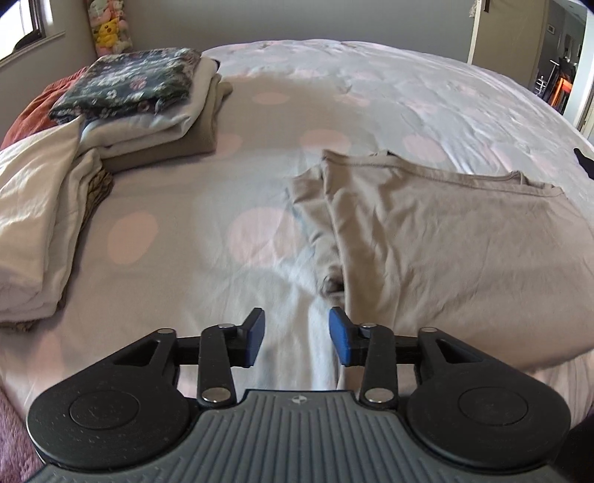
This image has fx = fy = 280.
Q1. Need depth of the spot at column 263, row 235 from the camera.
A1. The spot at column 263, row 235 sits about 26.4 cm away.

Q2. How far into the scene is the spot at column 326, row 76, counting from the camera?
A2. Approximately 55.2 cm.

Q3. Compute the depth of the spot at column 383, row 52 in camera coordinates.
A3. I'd say 78.7 cm.

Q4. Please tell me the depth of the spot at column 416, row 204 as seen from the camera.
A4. Estimated at 28.4 cm.

